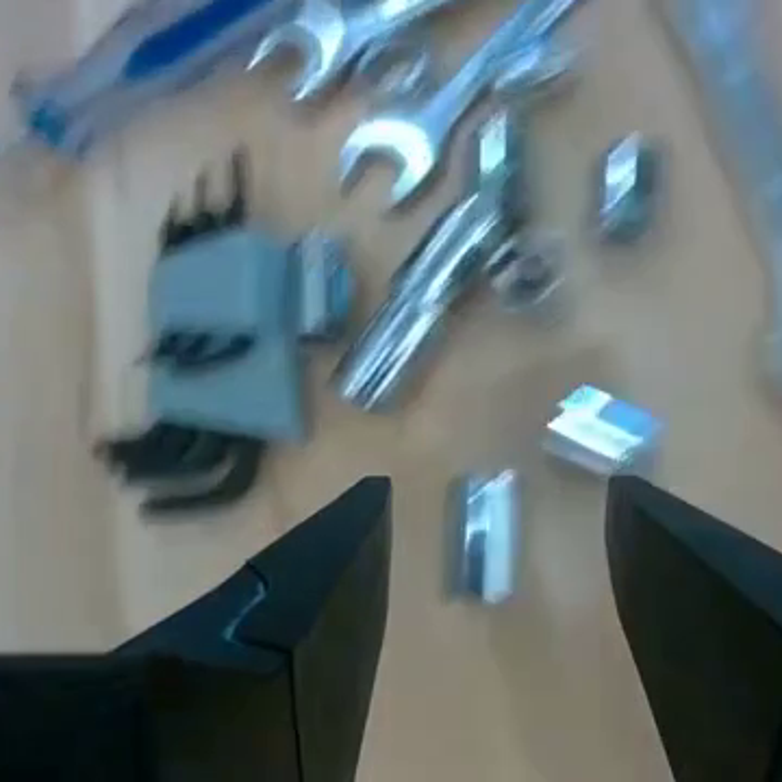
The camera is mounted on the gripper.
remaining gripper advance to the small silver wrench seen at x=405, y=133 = 110 mm
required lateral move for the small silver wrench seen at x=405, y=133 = Left
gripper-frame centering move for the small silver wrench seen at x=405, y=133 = 25 mm left and 53 mm up
